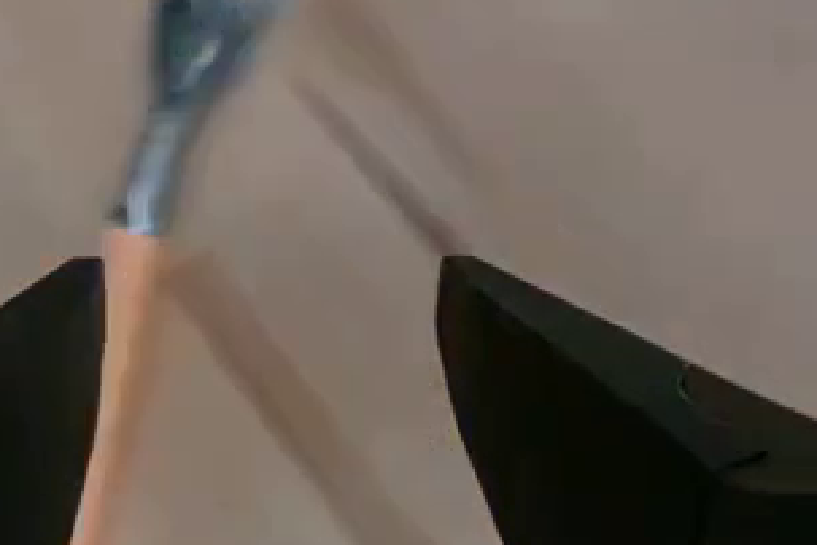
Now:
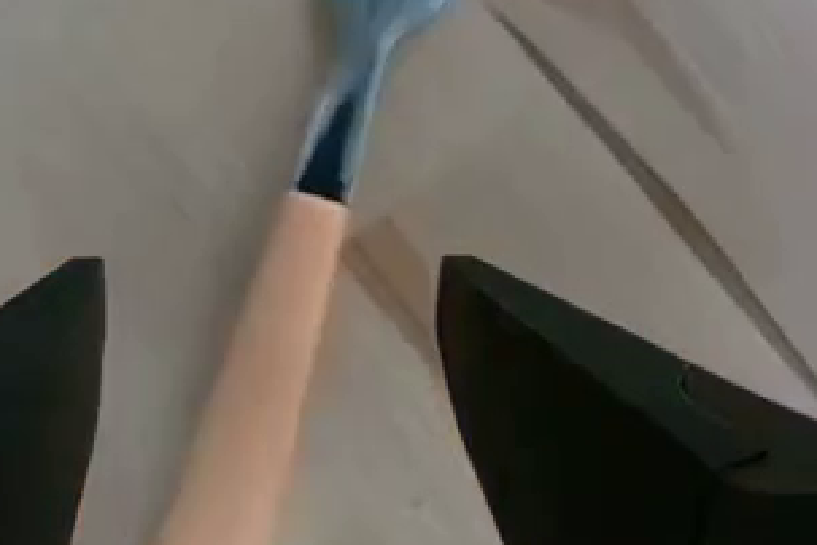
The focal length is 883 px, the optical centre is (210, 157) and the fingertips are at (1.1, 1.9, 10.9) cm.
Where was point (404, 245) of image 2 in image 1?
[221, 274]
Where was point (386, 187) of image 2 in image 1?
[201, 225]
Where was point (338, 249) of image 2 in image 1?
[157, 278]
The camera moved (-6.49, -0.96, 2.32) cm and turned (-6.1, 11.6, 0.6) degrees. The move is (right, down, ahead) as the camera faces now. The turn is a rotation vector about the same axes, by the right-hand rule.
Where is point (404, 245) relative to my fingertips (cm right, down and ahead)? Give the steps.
Match in image 1: (221, 274)
Lens distortion: small
Corrected for the turn = (221, 274) rotated by (6.1, -11.6, -0.6) degrees = (41, 181)
Parallax in x = 41 - 404 = -363 px
Pixels from centre = 41 - 210 = -169 px
Depth = (focal length * move right - pixels from centre * move ahead) / parallax = (883 * (-6.49) - (-169) * 2.32) / (-363) = (-5730.67 - (-392.08)) / (-363) = -5338.59 / (-363) = 14.7 cm
Right of the camera = (x - centre x) * depth / focal length = (404 - 210) * 14.7 / 883 = 3.2 cm
Down from the camera = (y - centre y) * depth / focal length = (245 - 157) * 14.7 / 883 = 1.5 cm
From the fingertips = (right, down, depth) - fingertips = (3.2, 1.5, 14.7) - (1.1, 1.9, 10.9) = (2.1, -0.4, 3.8) cm
Between the fingers? no
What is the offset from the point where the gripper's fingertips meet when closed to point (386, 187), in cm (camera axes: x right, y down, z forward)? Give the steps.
Match in image 1: (201, 225)
Lens distortion: small
Corrected for the turn = (201, 225) rotated by (6.1, -11.6, -0.6) degrees = (20, 132)
Parallax in x = 20 - 386 = -366 px
Pixels from centre = 20 - 210 = -190 px
Depth = (focal length * move right - pixels from centre * move ahead) / parallax = (883 * (-6.49) - (-190) * 2.32) / (-366) = (-5730.67 - (-440.8)) / (-366) = -5289.87 / (-366) = 14.5 cm
Right of the camera = (x - centre x) * depth / focal length = (386 - 210) * 14.5 / 883 = 2.9 cm
Down from the camera = (y - centre y) * depth / focal length = (187 - 157) * 14.5 / 883 = 0.5 cm
From the fingertips = (right, down, depth) - fingertips = (2.9, 0.5, 14.5) - (1.1, 1.9, 10.9) = (1.8, -1.4, 3.6) cm
Between the fingers? no
